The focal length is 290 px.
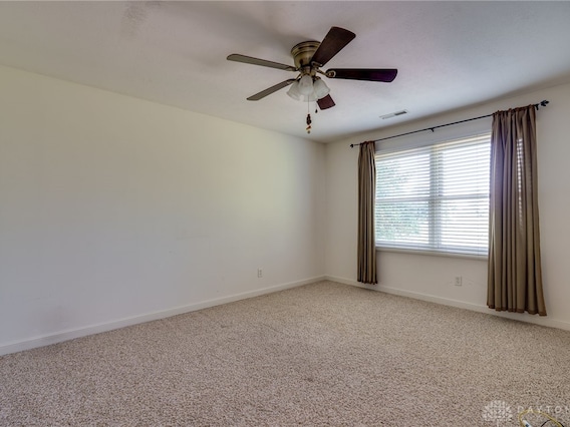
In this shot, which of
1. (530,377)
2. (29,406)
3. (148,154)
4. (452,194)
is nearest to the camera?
(29,406)

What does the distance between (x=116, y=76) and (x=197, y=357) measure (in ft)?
8.54

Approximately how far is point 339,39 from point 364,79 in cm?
52

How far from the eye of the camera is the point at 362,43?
2177 mm

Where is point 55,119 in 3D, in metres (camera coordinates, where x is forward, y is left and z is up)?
(2.61, 2.16, 0.88)

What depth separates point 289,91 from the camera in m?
2.28

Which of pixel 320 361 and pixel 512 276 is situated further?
pixel 512 276

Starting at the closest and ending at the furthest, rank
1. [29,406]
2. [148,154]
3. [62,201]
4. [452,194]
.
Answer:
[29,406] < [62,201] < [148,154] < [452,194]

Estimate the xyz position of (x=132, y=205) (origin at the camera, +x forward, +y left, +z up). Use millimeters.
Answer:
(3057, 1659, 83)

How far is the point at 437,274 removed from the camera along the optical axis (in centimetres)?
390

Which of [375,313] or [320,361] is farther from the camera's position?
[375,313]

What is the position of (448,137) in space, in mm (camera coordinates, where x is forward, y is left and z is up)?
(3782, -2083, 973)

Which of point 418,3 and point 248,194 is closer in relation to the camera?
point 418,3

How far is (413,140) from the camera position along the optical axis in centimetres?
412

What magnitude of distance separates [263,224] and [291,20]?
282 cm

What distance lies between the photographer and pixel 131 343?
2576mm

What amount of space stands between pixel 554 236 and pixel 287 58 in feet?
10.5

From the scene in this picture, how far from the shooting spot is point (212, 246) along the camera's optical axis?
371cm

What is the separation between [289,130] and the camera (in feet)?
14.5

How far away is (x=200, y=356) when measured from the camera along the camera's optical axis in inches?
92.5

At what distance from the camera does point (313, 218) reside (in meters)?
5.05

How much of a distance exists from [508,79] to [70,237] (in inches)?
175

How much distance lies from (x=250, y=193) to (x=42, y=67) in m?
2.56
